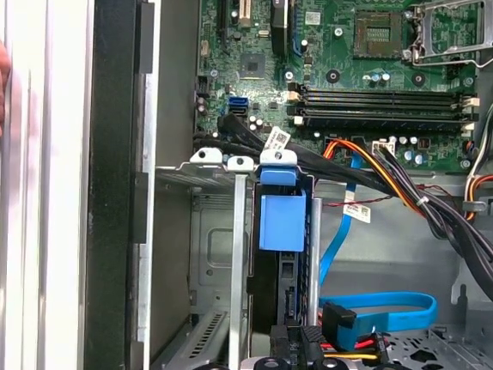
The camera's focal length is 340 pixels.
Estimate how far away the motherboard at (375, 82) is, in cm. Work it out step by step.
Real size ~ 24.4 cm
Opposite edges: (199, 72), (475, 89)
Size in pixels = sqrt((475 - 199)**2 + (89 - 72)**2) = 277 px
Distance from the camera = focal length * real size / size in pixels = 340 * 24.4 / 277 = 29.9 cm
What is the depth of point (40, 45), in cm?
32.7
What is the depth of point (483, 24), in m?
0.28
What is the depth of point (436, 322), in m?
0.32
